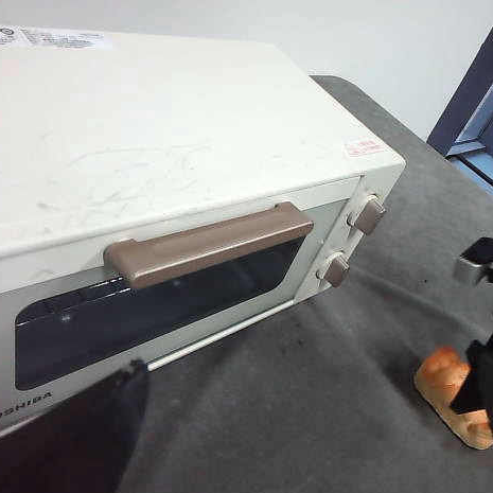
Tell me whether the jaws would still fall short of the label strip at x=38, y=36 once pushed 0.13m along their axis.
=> Yep
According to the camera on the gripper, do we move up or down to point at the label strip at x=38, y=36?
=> up
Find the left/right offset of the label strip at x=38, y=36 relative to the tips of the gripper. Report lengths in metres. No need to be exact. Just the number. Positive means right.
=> -0.20
